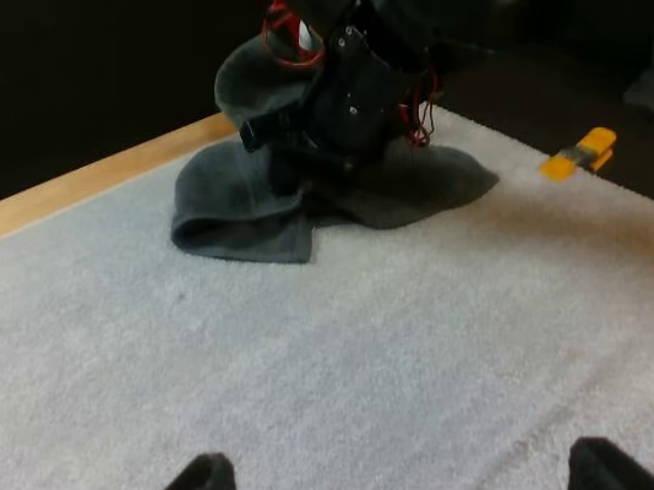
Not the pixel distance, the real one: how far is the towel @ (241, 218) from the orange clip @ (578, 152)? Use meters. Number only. 0.334
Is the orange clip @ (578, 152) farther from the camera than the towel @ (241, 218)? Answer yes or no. Yes
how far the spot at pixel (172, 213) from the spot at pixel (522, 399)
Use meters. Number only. 0.325
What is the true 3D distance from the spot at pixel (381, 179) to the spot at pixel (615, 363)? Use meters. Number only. 0.254
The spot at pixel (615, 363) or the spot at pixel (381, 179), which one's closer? spot at pixel (615, 363)
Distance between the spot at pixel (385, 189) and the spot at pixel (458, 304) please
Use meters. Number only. 0.147
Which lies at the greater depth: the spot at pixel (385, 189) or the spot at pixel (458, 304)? spot at pixel (385, 189)
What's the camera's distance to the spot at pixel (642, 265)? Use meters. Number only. 0.568
